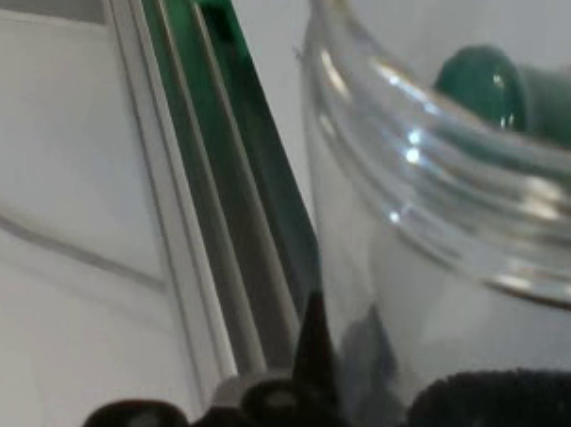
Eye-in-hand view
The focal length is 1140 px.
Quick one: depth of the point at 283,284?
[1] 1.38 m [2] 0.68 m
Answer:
2
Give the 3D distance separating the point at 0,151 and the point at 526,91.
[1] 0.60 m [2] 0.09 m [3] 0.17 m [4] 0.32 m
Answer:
1
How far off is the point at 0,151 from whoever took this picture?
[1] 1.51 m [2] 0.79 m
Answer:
2
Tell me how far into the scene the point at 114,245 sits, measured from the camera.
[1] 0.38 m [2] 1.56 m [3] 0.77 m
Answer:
3
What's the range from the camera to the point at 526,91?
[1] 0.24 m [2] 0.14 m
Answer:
1
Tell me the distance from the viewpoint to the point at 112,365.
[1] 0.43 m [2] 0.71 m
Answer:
2
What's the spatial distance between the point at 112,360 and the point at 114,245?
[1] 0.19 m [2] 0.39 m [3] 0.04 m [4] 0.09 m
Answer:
4
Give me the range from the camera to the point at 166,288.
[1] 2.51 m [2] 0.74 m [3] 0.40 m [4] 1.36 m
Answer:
2
